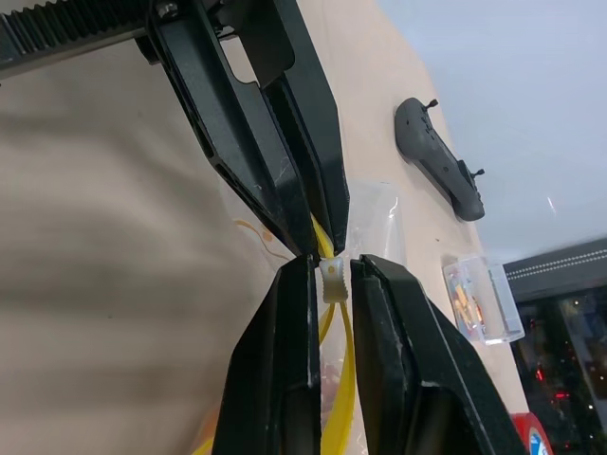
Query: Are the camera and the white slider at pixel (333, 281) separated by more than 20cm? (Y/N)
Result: N
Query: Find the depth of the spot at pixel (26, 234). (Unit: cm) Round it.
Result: 12cm
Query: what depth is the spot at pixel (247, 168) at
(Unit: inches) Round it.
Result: 4in
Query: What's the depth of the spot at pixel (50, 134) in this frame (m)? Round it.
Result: 0.13m
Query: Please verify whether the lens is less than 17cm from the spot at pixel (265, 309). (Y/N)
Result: Y
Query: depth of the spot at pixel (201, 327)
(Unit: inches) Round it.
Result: 6in
